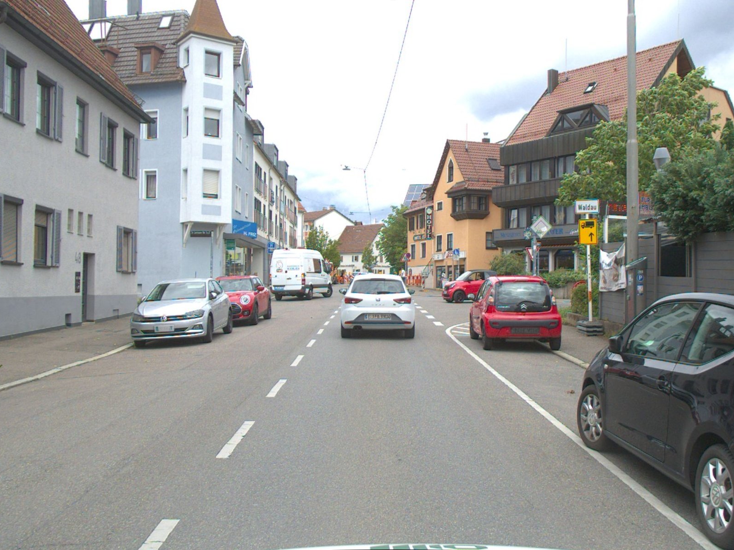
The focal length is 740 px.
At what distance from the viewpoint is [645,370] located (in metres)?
5.59

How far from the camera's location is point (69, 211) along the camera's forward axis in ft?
66.4

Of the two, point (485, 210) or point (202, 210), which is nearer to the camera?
point (202, 210)

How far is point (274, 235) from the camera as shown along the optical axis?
7327 cm

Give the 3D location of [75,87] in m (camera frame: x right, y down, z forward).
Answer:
(-8.01, -4.90, 20.56)

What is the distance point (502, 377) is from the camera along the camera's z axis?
11.0m

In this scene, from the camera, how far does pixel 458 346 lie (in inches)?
612

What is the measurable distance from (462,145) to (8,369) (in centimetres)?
5107

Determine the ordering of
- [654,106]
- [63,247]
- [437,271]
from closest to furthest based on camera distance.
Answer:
[63,247] < [654,106] < [437,271]

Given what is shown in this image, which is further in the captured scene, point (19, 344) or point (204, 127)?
point (204, 127)

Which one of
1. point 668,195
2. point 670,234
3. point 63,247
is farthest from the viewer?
point 63,247

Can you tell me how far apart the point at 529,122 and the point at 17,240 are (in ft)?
133

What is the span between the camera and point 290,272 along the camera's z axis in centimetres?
3901

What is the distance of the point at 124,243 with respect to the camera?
2474 centimetres

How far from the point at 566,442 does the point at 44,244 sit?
53.0 ft

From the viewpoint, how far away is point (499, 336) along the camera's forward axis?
48.9 ft

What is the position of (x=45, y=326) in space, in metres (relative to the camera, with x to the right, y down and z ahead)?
(-8.03, 1.22, 18.78)

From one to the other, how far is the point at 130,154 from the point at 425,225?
49.6 metres

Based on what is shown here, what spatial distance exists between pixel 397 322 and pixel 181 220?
2577 centimetres

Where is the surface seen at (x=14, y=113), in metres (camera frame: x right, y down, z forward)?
(-8.28, -3.63, 17.66)

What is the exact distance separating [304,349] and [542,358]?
183 inches

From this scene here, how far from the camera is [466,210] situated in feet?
187

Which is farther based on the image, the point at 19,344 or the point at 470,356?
the point at 19,344
